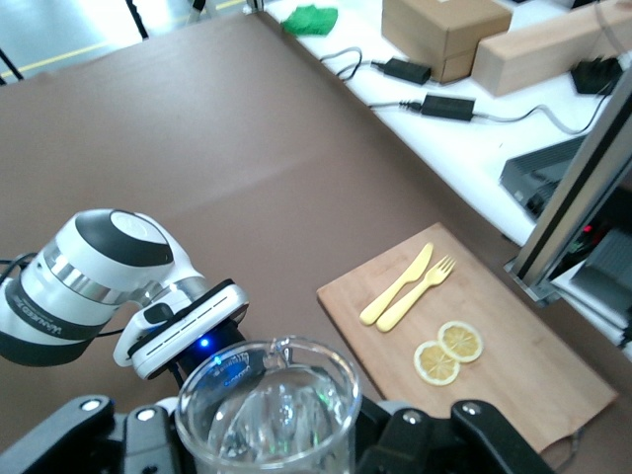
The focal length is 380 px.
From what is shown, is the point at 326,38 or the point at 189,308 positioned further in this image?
the point at 326,38

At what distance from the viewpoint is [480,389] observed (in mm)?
480

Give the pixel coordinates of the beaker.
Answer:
(269, 405)

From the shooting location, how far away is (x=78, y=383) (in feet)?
1.81

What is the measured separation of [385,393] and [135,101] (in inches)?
36.63

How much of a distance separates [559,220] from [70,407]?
0.50 metres

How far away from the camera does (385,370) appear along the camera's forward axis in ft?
1.66

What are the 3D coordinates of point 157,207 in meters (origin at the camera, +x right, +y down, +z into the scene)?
(-0.317, -0.061, 0.750)

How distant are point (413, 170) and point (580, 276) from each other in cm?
33.3

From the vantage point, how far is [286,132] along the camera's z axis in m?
0.85

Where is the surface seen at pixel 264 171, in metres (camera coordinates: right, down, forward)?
(-0.111, -0.138, 0.781)

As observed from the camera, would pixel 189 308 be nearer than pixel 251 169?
Yes

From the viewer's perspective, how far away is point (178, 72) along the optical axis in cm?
104.7

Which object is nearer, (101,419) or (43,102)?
(101,419)

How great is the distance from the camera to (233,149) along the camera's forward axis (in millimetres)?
831

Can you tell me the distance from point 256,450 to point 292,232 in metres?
0.57

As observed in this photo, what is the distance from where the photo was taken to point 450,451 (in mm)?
96

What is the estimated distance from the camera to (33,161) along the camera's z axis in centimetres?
87.6
